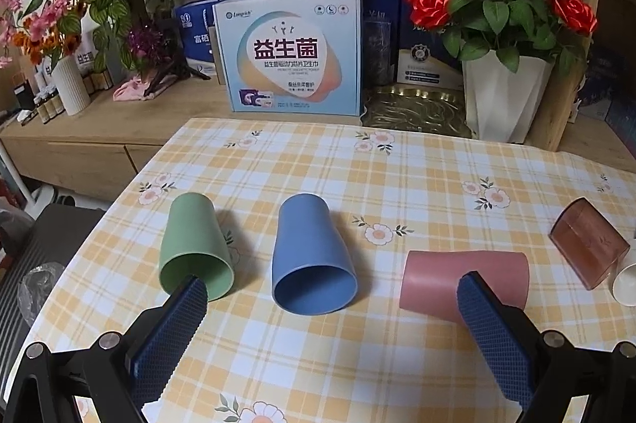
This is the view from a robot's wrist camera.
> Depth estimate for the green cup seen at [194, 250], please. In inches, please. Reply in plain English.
Roughly 9.4 in from the viewpoint.
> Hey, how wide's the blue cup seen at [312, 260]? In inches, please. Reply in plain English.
About 2.5 in.
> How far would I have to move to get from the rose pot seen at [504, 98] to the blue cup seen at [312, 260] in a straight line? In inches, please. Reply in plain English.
It's about 15.8 in.
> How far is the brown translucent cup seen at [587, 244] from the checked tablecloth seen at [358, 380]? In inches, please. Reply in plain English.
The distance is about 10.8 in.
